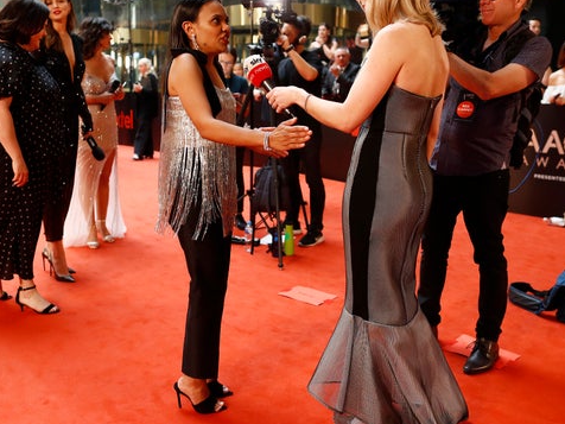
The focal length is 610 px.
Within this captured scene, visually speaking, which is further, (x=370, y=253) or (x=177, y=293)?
(x=177, y=293)

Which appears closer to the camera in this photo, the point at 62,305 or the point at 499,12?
the point at 499,12

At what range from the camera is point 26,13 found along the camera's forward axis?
304 cm

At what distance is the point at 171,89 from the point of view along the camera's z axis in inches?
85.3

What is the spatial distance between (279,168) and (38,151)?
212 cm

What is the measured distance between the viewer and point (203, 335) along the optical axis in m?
2.35

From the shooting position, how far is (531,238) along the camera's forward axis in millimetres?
5247

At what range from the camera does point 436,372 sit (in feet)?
7.10

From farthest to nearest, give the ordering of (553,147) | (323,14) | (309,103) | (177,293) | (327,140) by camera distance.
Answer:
(323,14) > (327,140) > (553,147) > (177,293) > (309,103)

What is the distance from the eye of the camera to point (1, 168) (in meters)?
3.17

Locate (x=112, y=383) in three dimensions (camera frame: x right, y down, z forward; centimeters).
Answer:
(-74, 74, 266)

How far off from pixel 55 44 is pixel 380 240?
2.58 meters

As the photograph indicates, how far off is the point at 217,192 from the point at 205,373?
72 cm

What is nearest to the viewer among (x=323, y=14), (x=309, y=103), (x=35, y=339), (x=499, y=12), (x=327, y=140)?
(x=309, y=103)

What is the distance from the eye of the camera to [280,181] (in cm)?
488

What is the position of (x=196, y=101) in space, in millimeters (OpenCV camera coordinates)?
(-296, -380, 2081)

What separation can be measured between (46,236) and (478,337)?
269 centimetres

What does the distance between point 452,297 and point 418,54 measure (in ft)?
7.32

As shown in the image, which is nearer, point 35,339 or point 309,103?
point 309,103

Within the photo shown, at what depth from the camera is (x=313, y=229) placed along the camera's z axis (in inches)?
195

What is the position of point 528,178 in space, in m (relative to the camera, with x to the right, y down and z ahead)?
(2.42, -0.33, 6.05)

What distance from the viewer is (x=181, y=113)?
2.20m

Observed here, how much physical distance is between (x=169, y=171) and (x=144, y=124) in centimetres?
797
